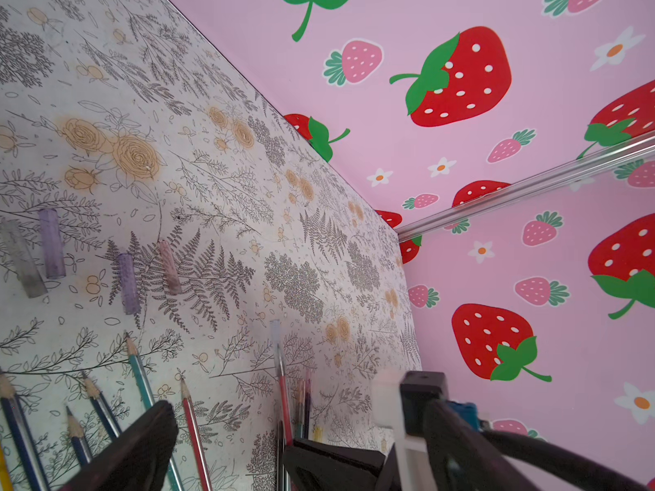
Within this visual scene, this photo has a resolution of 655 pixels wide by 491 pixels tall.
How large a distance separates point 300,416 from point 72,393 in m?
0.223

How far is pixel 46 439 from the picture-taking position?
5.56 inches

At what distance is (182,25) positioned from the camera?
1.138ft

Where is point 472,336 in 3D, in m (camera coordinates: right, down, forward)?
(0.360, 0.216, 0.723)

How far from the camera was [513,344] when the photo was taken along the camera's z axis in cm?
67.2

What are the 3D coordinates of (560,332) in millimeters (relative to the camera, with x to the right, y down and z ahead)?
(499, 177, 637)

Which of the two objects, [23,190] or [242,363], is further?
[242,363]

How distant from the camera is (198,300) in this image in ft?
0.819

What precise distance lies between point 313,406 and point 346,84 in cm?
48.0

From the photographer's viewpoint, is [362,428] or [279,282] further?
[362,428]

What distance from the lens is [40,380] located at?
147 mm

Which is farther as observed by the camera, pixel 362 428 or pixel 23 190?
pixel 362 428

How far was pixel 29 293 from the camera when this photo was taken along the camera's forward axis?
0.151m

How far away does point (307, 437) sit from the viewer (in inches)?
12.08

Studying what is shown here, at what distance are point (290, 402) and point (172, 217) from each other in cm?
22.6

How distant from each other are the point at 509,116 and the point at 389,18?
33.1 cm

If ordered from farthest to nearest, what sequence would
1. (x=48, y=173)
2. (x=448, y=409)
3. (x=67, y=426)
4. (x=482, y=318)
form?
(x=482, y=318)
(x=48, y=173)
(x=67, y=426)
(x=448, y=409)

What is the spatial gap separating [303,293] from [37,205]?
28.7cm

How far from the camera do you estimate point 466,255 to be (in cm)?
79.9

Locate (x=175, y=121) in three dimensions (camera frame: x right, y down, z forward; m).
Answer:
(-0.168, -0.127, 0.291)

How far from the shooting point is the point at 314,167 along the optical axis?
1.760 feet

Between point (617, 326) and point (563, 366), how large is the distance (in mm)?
121

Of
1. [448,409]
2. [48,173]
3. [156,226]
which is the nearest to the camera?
[448,409]
